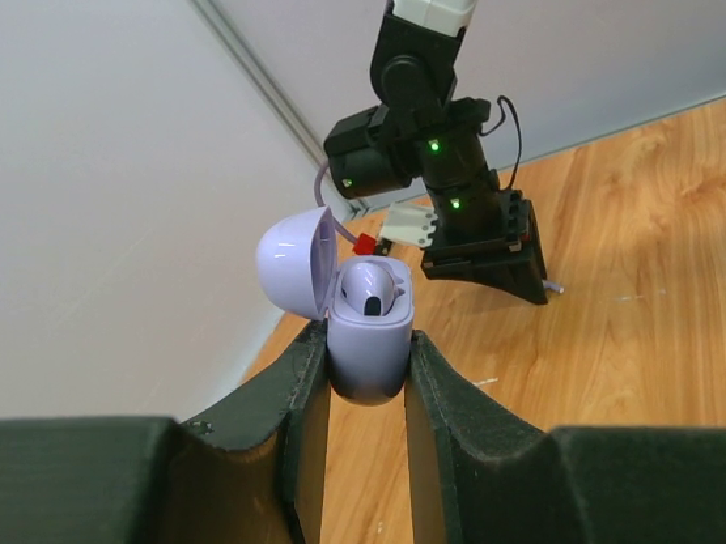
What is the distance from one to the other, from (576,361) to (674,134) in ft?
1.073

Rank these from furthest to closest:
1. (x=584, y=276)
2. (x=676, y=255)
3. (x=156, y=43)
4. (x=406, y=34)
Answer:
1. (x=156, y=43)
2. (x=584, y=276)
3. (x=676, y=255)
4. (x=406, y=34)

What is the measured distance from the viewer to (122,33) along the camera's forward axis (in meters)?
0.743

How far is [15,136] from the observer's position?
0.620 meters

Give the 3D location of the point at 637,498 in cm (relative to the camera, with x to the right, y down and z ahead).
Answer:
(1.7, 1.4, 3.0)

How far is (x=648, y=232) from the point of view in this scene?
1.597 feet

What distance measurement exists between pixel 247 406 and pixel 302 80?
89.4cm

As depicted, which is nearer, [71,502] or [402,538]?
[71,502]

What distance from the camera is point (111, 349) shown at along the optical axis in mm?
664

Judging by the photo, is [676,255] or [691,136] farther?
[691,136]

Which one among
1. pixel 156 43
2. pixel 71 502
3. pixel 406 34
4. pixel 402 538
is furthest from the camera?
pixel 156 43

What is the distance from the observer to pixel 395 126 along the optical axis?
0.405 meters

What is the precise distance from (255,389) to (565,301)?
1.467ft

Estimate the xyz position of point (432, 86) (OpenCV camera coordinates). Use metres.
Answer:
(0.050, -0.134, 0.368)

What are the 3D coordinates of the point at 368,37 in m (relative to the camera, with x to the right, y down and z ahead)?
(0.008, -0.366, 0.793)

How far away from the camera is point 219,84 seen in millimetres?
857

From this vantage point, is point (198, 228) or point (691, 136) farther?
point (198, 228)

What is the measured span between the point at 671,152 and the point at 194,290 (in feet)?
2.126

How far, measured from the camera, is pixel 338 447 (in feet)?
1.732

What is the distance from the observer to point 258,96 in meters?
0.917

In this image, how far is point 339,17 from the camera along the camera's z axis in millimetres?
789

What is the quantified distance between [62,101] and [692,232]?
0.747 m

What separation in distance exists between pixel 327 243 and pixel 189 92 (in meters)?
0.781
